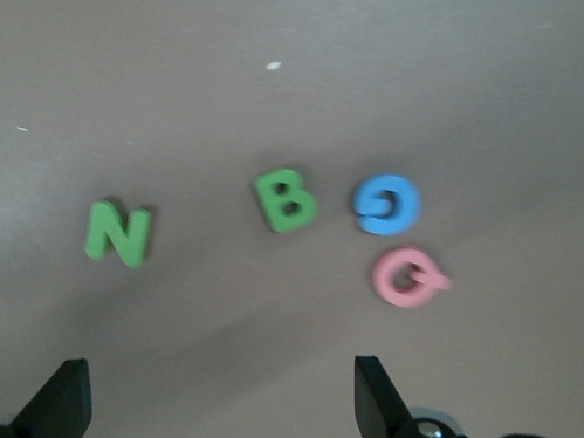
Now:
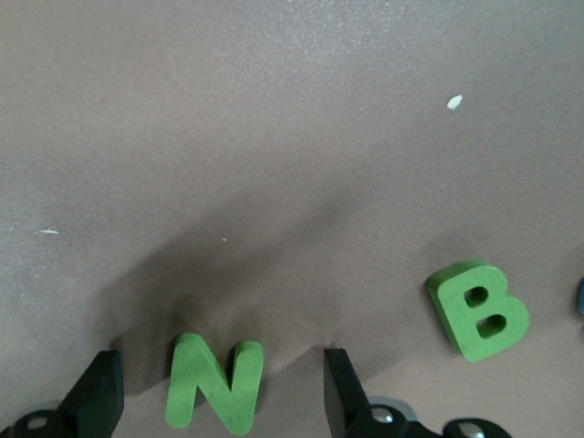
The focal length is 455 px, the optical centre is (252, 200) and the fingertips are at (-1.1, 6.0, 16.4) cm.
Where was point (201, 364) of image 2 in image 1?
[108, 219]
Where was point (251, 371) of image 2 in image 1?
[139, 226]
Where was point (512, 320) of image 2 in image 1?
[304, 207]
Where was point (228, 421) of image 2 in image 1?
[124, 256]
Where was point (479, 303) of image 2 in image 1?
[283, 193]
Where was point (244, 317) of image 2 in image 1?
[140, 195]
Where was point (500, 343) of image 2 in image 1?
[296, 221]
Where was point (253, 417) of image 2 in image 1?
[140, 255]
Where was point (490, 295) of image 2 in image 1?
[291, 189]
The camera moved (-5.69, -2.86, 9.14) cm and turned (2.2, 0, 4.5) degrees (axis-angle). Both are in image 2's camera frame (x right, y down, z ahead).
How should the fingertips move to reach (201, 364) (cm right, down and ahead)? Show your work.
Match in image 1: (108, 219)
Lens distortion: small
Without the rotation = (108, 219) rotated by (-2.2, 0, -4.5) degrees = (110, 248)
Parallax in y = 248 - 364 = -116 px
Pixels from centre = 248 - 200 = 48 px
Depth = (focal length * move down - pixels from centre * move ahead) / parallax = (455 * (-2.86) - 48 * 9.14) / (-116) = (-1301.3 - 438.72) / (-116) = -1740.02 / (-116) = 15.0 cm
Right of the camera = (x - centre x) * depth / focal length = (201 - 252) * 15.0 / 455 = -1.7 cm
Down from the camera = (y - centre y) * depth / focal length = (364 - 200) * 15.0 / 455 = 5.4 cm
Offset = (right, down, depth) - fingertips = (-1.7, 5.4, 15.0) - (-1.1, 6.0, 16.4) = (-0.6, -0.6, -1.4) cm
If I closed now, would that point be between the fingertips? yes
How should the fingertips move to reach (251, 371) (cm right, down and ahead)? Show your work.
Match in image 1: (139, 226)
Lens distortion: small
Without the rotation = (139, 226) rotated by (-2.2, 0, -4.5) degrees = (142, 252)
Parallax in y = 252 - 371 = -119 px
Pixels from centre = 252 - 200 = 52 px
Depth = (focal length * move down - pixels from centre * move ahead) / parallax = (455 * (-2.86) - 52 * 9.14) / (-119) = (-1301.3 - 475.28) / (-119) = -1776.58 / (-119) = 14.9 cm
Right of the camera = (x - centre x) * depth / focal length = (251 - 252) * 14.9 / 455 = 0.0 cm
Down from the camera = (y - centre y) * depth / focal length = (371 - 200) * 14.9 / 455 = 5.6 cm
Offset = (right, down, depth) - fingertips = (0.0, 5.6, 14.9) - (-1.1, 6.0, 16.4) = (1.1, -0.4, -1.5) cm
If I closed now, would that point be between the fingertips? yes
